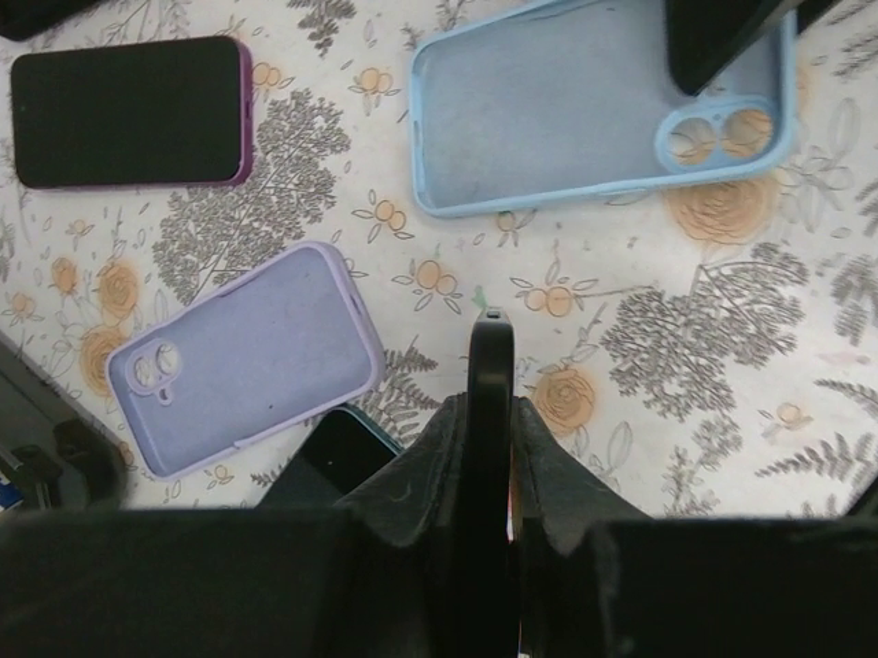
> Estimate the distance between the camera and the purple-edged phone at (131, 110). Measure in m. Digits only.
0.299
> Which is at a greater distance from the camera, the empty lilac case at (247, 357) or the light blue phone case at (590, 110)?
empty lilac case
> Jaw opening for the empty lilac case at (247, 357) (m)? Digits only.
0.077
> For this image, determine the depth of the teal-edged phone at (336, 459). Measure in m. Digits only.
0.280
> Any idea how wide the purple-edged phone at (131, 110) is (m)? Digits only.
0.071
